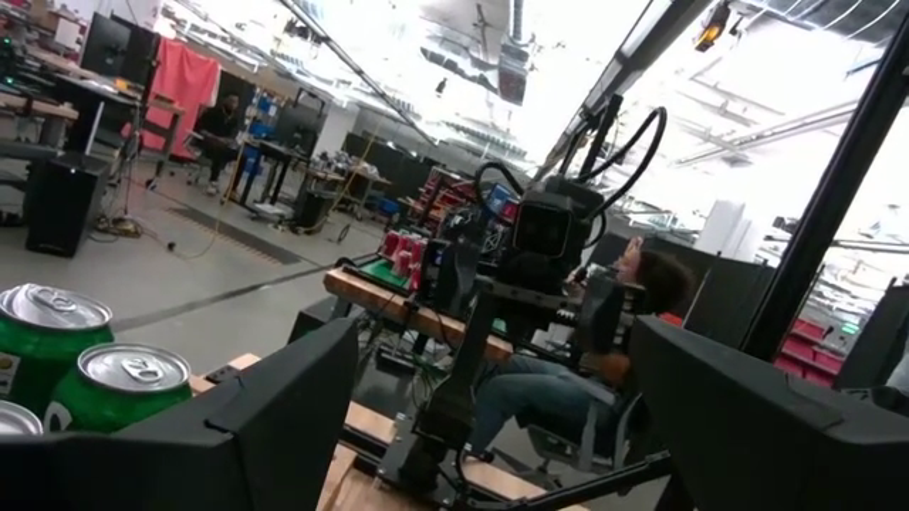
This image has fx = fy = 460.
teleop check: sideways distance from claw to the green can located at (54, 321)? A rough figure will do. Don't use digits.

Left twenty-four centimetres

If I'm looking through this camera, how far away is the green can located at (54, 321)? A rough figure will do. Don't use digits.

Twenty-six centimetres

